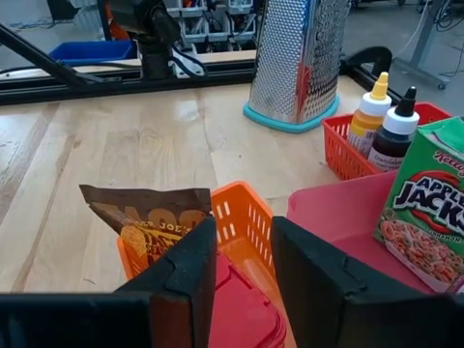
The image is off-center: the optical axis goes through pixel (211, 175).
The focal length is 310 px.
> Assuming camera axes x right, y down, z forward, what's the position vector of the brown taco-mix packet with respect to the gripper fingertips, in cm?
(-4.7, 0.5, 7.3)
